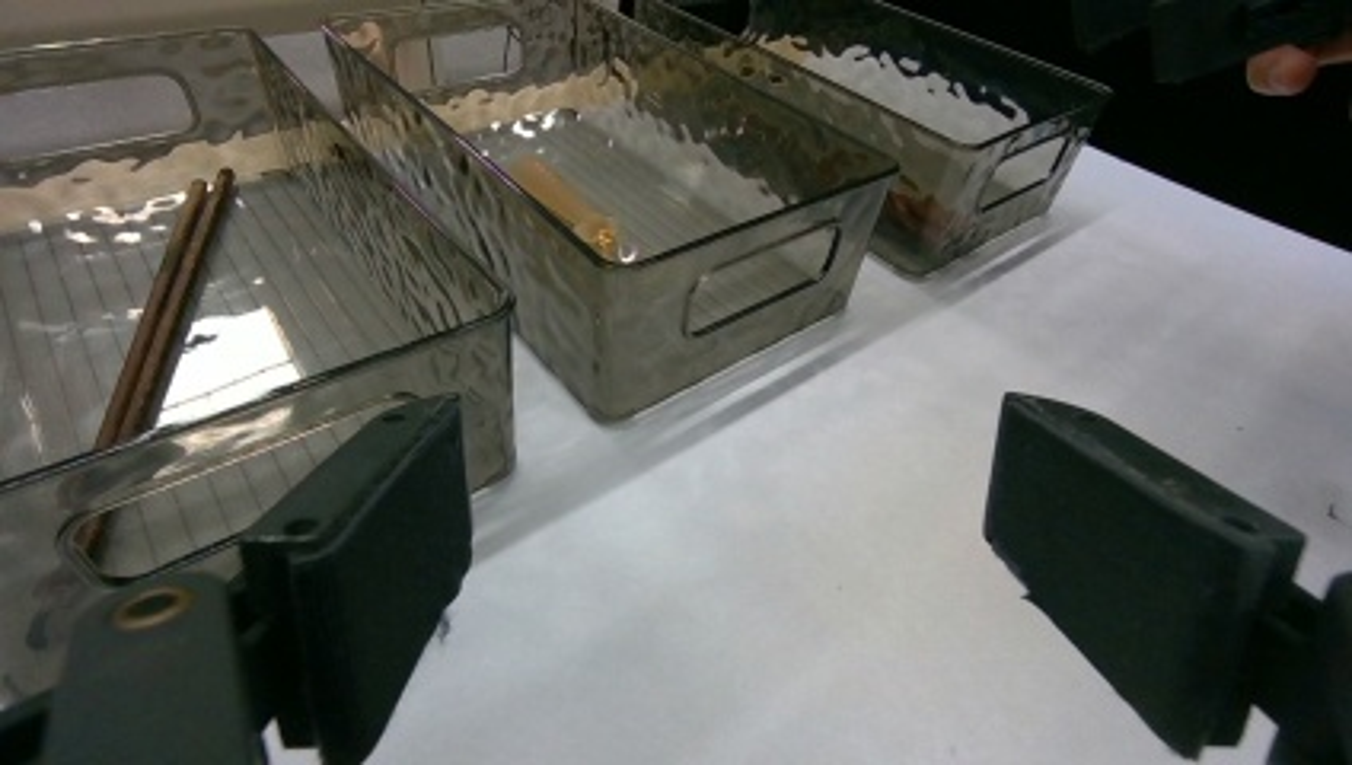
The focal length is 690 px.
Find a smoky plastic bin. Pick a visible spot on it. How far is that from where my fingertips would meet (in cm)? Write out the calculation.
Where the fingertips would meet: at (734, 429), depth ≈ 11.4 cm
Smoky plastic bin: at (664, 205), depth ≈ 39.7 cm
Ahead = object depth − fingertip depth = 39.7 − 11.4 = 28.3 cm
Right of the fingertips ≈ -1.6 cm
Down from the fingertips ≈ -11.0 cm
Straight-line distance = √(ahead² + right² + down²) = √(28.3² + (-1.6)² + (-11.0)²) = 30.4 cm
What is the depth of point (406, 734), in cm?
18.6
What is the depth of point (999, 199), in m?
0.37
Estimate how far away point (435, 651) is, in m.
0.20
